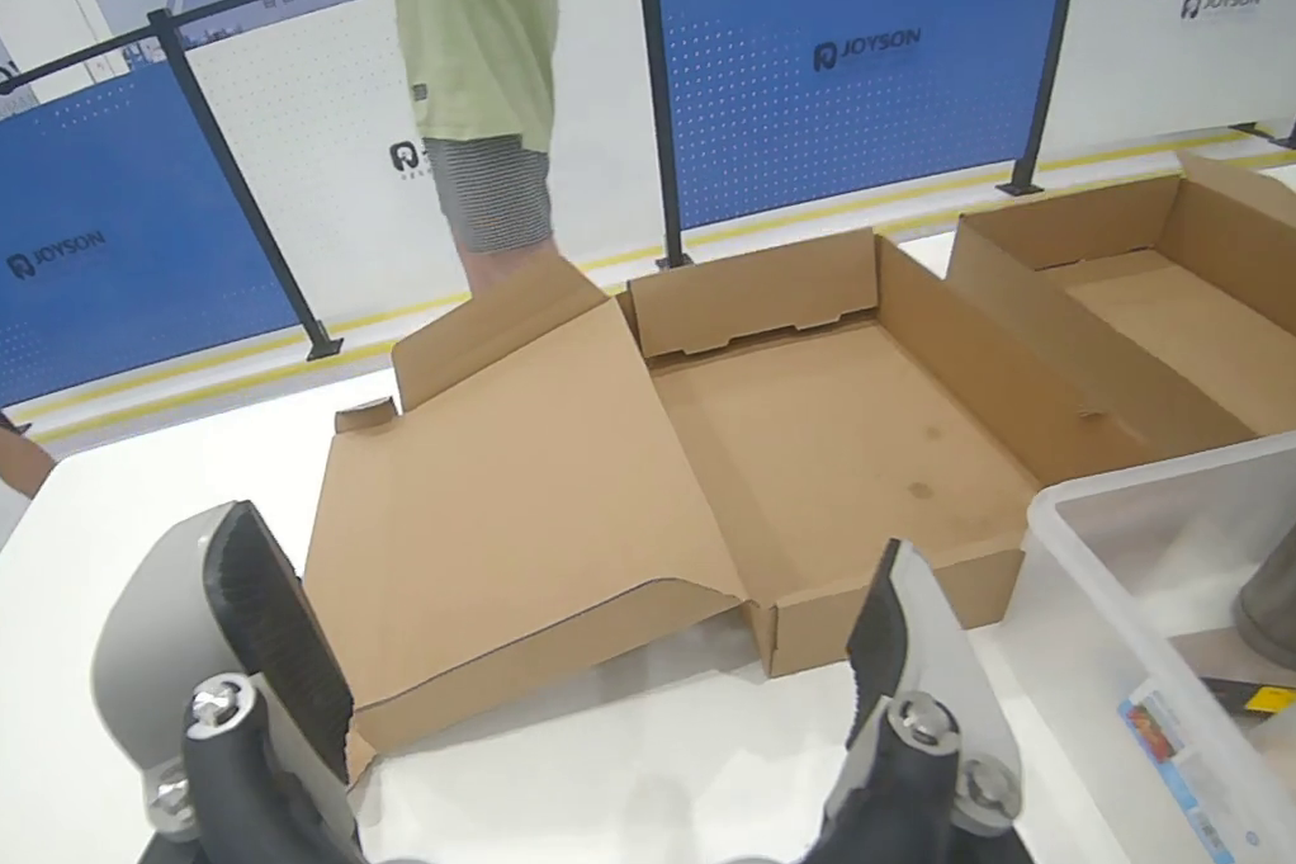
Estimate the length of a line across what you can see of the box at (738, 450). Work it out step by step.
True span ≈ 54.9 cm
Opposite edges: (310, 551), (1146, 355)
Span in the image = √((1146 − 310)² + (551 − 355)²) = 859 px
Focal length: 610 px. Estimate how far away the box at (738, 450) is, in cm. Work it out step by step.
Distance = focal length × true span ÷ span in the image = 610 × 54.9 ÷ 859 = 39.0 cm
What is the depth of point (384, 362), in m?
2.338
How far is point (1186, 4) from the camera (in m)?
1.967
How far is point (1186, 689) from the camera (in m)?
0.185
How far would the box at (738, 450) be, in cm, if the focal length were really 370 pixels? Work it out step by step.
Distance = focal length × true span ÷ span in the image = 370 × 54.9 ÷ 859 = 23.6 cm
